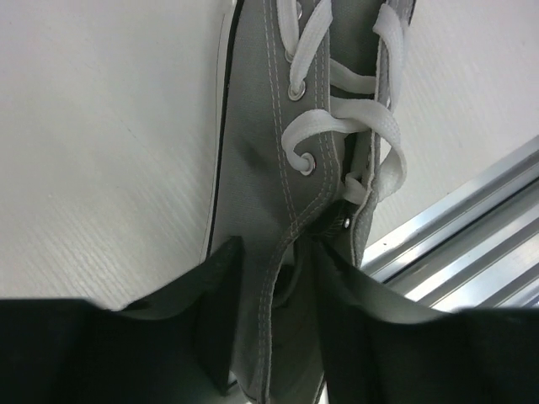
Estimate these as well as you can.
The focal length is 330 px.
In the left-right direction, the grey shoe near <295, 178> is displaced from the claw by 0.8cm right.
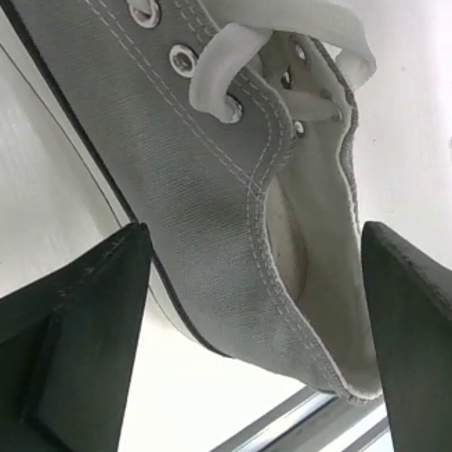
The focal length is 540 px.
In the left-right direction, the shoe near <205, 97> is displaced from the claw by 1.2cm left.
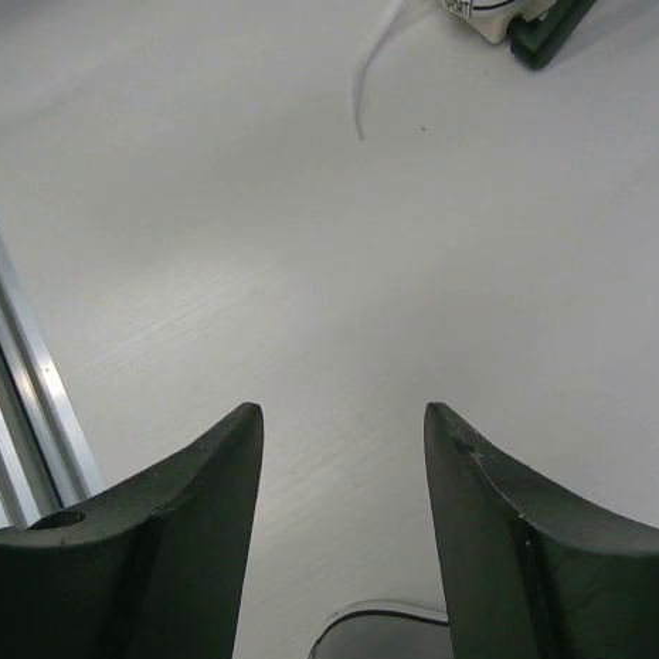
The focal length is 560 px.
In the left-right direction, the grey shoe near <373, 641> is displaced from the claw by 1.2cm right.
